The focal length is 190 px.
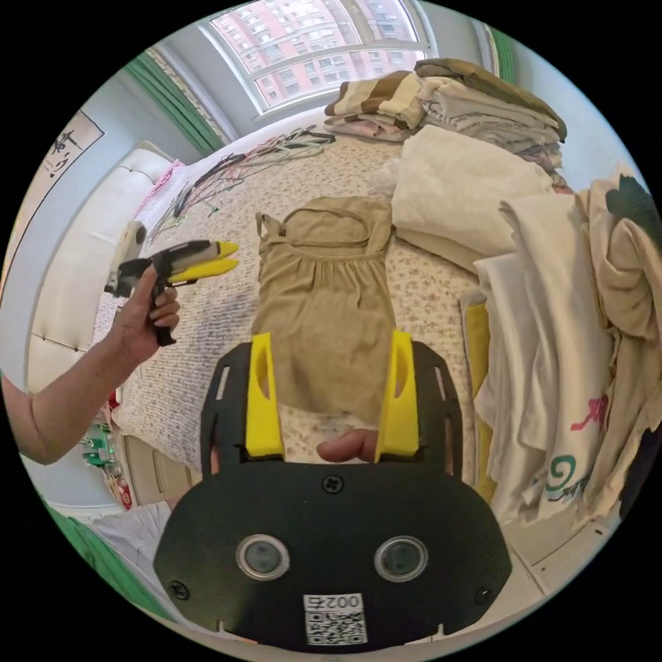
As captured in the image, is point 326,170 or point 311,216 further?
point 326,170

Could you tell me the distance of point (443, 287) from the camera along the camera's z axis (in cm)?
26.7

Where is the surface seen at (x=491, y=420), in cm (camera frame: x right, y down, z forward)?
(18.5, 10.0, 16.6)

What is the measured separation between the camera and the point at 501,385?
0.153 meters

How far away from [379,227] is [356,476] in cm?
33.0

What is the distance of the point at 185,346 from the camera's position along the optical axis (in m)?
0.409

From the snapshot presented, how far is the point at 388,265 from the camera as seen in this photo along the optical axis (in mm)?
303

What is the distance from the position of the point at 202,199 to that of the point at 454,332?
1.107 meters

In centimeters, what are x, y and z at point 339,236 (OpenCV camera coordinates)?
(1.1, -15.9, 29.0)

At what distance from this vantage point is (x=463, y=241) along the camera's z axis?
0.695ft

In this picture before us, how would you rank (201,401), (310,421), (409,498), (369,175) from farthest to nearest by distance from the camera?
(369,175)
(201,401)
(310,421)
(409,498)

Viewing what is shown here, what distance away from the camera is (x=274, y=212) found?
17.41 inches

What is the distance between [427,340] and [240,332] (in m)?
0.339

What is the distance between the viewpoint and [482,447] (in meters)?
0.180

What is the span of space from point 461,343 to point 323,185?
1.637 feet

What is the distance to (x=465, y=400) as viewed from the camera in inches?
8.76

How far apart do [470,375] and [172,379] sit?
64.4cm

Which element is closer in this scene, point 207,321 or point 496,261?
point 496,261

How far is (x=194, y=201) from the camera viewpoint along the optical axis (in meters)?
0.688

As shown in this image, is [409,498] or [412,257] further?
[412,257]

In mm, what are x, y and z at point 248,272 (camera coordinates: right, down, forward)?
(-193, -145, 404)

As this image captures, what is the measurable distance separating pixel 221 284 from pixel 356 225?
13.81 inches

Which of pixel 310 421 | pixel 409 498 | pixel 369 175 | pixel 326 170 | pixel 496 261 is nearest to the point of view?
pixel 409 498
